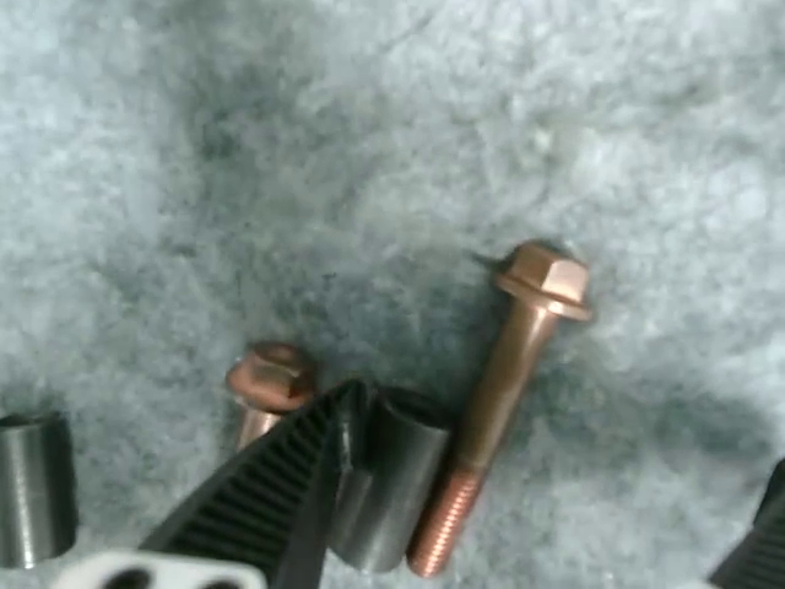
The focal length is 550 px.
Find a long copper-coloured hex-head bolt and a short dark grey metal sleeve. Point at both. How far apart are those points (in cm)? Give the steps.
Long copper-coloured hex-head bolt: at (546, 282), depth ≈ 9.9 cm
Short dark grey metal sleeve: at (37, 463), depth ≈ 12.9 cm
Gap in the image plane ≈ 11.9 cm
Depth gap = 12.9 - 9.9 = 3.0 cm
Total distance = sqrt(gap in the image plane^2 + depth gap^2) = sqrt(11.9^2 + 3.0^2) = 12.3 cm
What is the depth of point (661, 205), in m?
0.105
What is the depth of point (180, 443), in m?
0.129
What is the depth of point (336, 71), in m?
0.114
